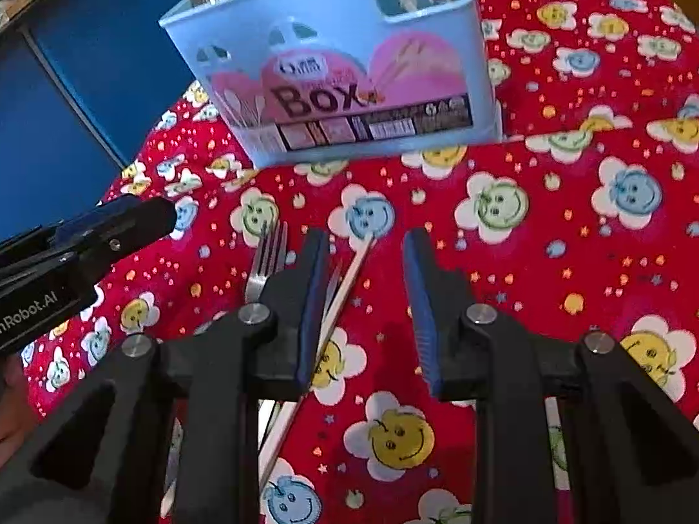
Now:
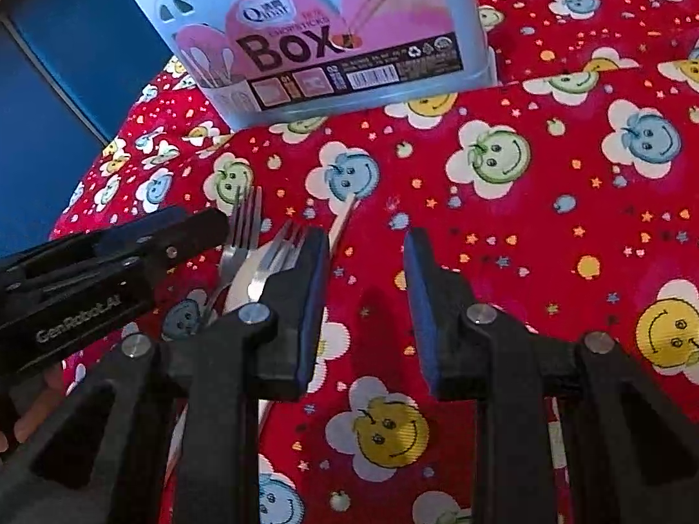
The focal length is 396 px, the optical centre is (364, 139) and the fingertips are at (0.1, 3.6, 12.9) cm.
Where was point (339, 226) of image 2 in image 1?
[359, 262]
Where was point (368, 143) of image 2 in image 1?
[385, 188]
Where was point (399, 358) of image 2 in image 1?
[410, 376]
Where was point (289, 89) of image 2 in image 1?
[315, 135]
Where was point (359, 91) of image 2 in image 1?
[379, 141]
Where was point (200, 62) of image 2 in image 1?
[232, 103]
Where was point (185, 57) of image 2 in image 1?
[217, 97]
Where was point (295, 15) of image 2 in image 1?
[327, 72]
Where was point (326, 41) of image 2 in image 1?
[353, 96]
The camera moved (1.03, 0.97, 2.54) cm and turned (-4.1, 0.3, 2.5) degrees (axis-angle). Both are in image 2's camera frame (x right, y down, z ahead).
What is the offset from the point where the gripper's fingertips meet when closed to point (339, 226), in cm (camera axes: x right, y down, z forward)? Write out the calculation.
In image 1: (359, 262)
Lens distortion: small
Corrected for the turn = (359, 262) rotated by (4.1, -0.3, -2.5) degrees = (362, 232)
Shift in x = 362 - 339 = 23 px
Pixels from centre = 362 - 364 = -2 px
Depth = (focal length * move right - pixels from centre * move ahead) / shift = (396 * 1.03 - (-2) * 2.54) / 23 = (407.88 - (-5.08)) / 23 = 412.96 / 23 = 18.0 cm
Right of the camera = (x - centre x) * depth / focal length = (339 - 364) * 18.0 / 396 = -1.1 cm
Down from the camera = (y - centre y) * depth / focal length = (226 - 139) * 18.0 / 396 = 4.0 cm
Offset = (right, down, depth) - fingertips = (-1.1, 4.0, 18.0) - (0.1, 3.6, 12.9) = (-1.2, 0.4, 5.1) cm
Between the fingers? no
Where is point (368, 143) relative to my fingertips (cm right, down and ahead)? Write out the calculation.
In image 1: (385, 188)
Lens distortion: too large to triangulate
Depth: about 20.6 cm
Right of the camera = (x - centre x) * depth / focal length = (368 - 364) * 20.6 / 396 = 0.2 cm
Down from the camera = (y - centre y) * depth / focal length = (143 - 139) * 20.6 / 396 = 0.2 cm
Offset = (right, down, depth) - fingertips = (0.2, 0.2, 20.6) - (0.1, 3.6, 12.9) = (0.1, -3.4, 7.7) cm
Between the fingers? no
